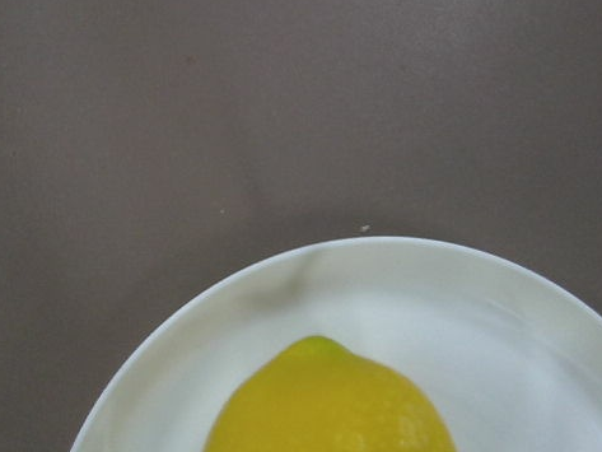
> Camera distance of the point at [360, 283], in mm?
180 mm
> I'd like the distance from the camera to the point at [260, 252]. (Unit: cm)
19.0 cm
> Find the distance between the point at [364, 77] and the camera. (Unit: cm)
19.8 cm
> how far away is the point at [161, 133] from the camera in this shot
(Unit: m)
0.193 m
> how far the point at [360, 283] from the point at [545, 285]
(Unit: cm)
5.5 cm
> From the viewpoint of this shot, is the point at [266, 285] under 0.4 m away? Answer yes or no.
yes
